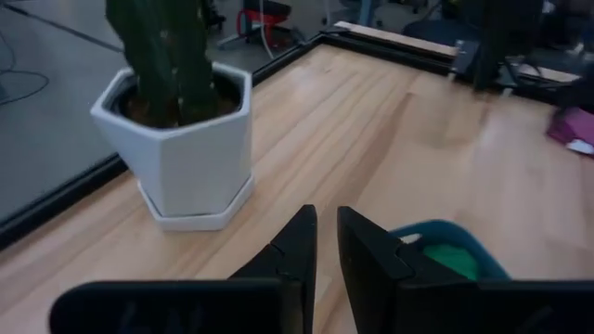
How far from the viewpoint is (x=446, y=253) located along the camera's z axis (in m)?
0.258

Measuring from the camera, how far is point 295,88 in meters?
0.565

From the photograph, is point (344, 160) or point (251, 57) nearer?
point (344, 160)

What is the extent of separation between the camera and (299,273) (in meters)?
0.061

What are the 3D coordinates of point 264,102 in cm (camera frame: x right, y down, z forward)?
(-6.1, -11.8, 52.4)

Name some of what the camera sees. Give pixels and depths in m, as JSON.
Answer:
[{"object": "tupperware", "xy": [445, 243], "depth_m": 0.271}]

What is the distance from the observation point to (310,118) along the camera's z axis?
49.3cm

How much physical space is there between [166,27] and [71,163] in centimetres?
174.8

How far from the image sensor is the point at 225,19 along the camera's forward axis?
3.165m

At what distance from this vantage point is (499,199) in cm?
37.9

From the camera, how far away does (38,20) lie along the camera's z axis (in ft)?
9.742

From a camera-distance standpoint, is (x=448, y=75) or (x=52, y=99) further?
(x=52, y=99)

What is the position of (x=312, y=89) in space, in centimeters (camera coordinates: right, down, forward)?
(2.5, -15.1, 56.5)

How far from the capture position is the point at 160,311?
0.117 ft

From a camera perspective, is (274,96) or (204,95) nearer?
(204,95)

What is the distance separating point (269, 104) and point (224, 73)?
0.213 m

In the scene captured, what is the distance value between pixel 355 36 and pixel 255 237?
1.989ft

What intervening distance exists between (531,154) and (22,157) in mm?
2147
